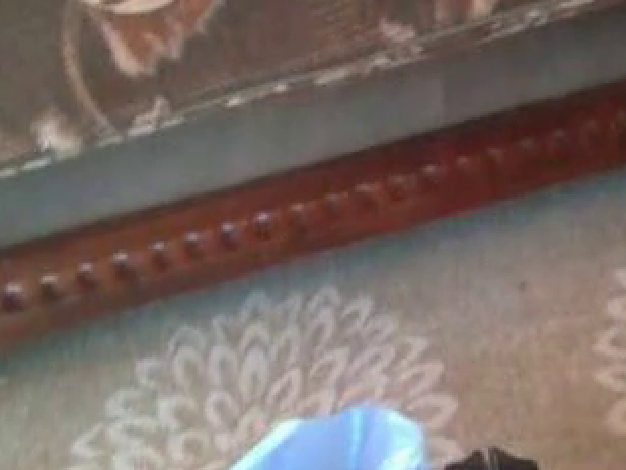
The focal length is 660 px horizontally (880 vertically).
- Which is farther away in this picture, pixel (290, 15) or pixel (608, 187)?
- Pixel (608, 187).
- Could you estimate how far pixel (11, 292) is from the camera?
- Around 80.3 centimetres.
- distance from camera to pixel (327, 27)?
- Around 61.0 centimetres.
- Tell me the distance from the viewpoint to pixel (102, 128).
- Around 64.9 centimetres.
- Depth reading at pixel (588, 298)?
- Around 75.4 centimetres.
